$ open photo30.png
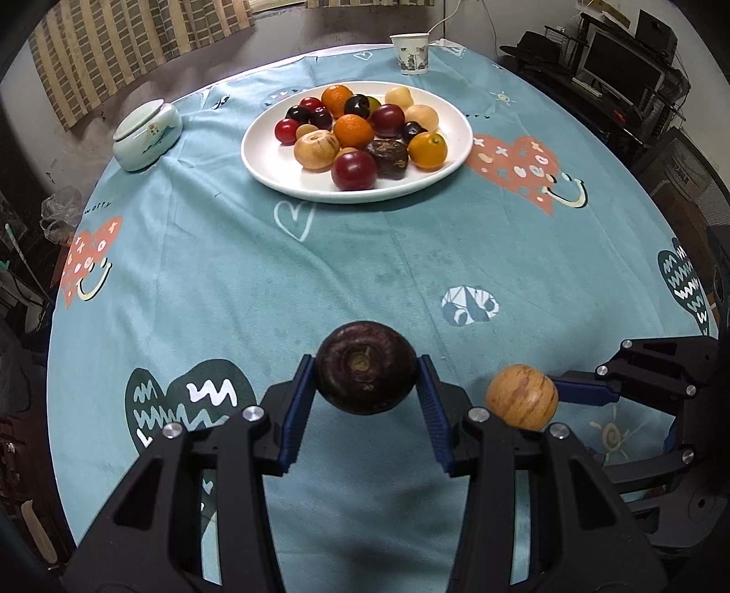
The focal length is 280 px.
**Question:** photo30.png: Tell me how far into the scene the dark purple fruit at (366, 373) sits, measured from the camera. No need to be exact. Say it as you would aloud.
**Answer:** one hundred four millimetres

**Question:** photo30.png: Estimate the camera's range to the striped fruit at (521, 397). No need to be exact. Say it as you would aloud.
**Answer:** one hundred thirteen millimetres

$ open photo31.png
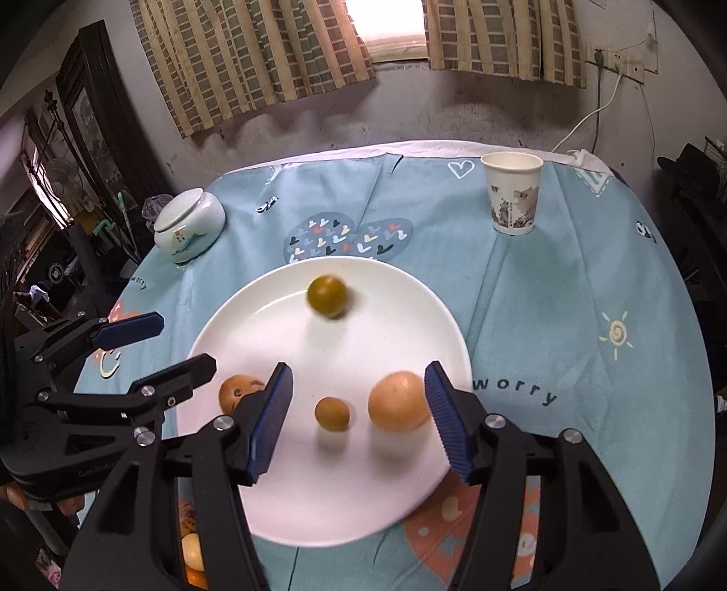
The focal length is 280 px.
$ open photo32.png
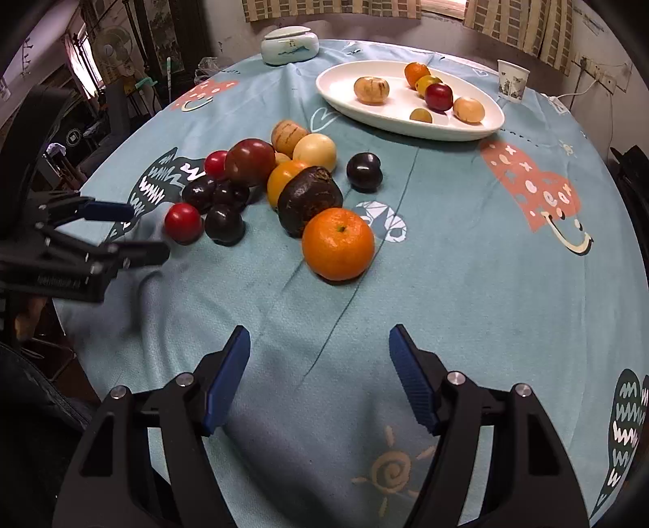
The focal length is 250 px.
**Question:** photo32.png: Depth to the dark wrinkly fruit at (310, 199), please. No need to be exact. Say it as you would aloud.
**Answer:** one hundred fifty-three millimetres

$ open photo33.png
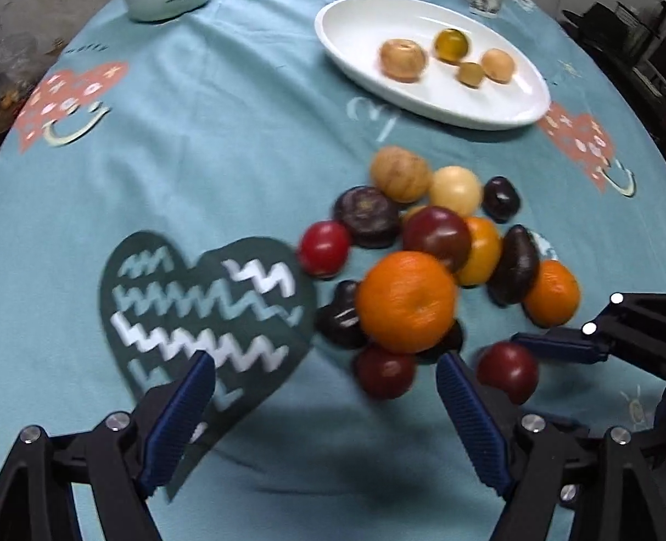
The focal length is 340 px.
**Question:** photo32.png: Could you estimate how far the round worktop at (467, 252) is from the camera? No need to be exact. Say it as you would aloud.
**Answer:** one hundred sixty-one millimetres

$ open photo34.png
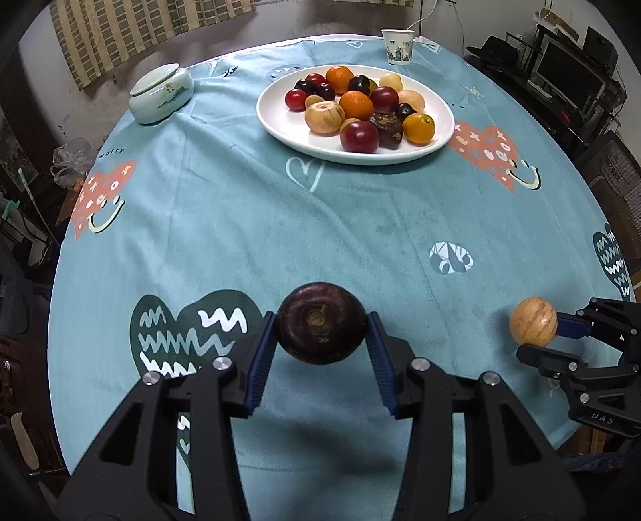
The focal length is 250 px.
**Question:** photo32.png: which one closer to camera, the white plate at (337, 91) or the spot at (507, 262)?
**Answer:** the spot at (507, 262)

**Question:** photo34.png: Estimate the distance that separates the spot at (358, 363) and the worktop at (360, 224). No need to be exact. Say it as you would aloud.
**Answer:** one hundred seventeen millimetres

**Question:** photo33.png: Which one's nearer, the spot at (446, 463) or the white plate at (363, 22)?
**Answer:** the spot at (446, 463)

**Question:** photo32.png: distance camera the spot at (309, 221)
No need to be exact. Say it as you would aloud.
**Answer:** one hundred fifty-three millimetres

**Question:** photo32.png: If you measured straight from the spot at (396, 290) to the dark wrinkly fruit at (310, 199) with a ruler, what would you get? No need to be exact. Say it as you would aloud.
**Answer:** seventy-eight millimetres

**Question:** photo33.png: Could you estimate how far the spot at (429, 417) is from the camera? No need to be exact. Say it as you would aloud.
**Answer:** one hundred seventy millimetres

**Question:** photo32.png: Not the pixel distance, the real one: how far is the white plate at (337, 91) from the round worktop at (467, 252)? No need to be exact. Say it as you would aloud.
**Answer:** two hundred sixty-eight millimetres

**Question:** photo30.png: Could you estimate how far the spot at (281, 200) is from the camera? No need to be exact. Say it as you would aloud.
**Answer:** two hundred forty-nine millimetres

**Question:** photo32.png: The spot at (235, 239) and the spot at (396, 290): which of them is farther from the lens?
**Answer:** the spot at (235, 239)

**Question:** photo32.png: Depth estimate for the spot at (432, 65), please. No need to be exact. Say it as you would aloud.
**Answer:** three hundred seventy-eight millimetres

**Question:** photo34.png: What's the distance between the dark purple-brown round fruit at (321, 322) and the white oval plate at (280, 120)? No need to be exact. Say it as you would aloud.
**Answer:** two hundred sixty-five millimetres

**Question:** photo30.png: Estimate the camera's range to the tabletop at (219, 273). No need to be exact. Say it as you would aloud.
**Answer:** two hundred twenty-one millimetres

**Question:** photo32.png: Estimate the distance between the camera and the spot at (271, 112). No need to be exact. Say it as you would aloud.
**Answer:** two hundred eighty-seven millimetres

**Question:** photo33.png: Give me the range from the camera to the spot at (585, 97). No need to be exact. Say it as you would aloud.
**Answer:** three hundred thirty-two millimetres

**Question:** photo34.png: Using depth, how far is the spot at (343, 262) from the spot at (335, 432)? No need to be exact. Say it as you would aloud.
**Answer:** one hundred thirty-three millimetres

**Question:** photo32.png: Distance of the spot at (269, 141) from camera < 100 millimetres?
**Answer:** no

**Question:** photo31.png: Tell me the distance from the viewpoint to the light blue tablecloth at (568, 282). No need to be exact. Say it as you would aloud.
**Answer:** two hundred twenty-one millimetres

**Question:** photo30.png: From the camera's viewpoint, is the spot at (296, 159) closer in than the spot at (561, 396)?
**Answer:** no

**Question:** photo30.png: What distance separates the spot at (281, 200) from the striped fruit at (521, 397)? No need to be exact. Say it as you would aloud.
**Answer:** two hundred forty-seven millimetres

